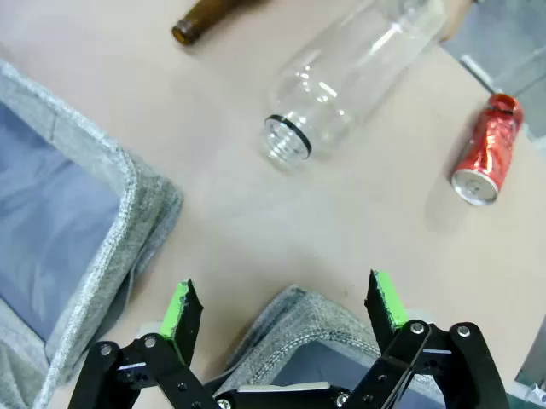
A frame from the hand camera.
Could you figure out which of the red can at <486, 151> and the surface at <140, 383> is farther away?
the red can at <486, 151>
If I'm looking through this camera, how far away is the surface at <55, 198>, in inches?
~8.9 inches
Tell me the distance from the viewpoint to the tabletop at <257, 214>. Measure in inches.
~10.0 inches
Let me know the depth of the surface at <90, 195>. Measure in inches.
~9.1 inches
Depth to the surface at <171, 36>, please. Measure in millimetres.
~260 millimetres
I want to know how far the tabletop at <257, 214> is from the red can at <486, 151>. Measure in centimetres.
~22.5 centimetres
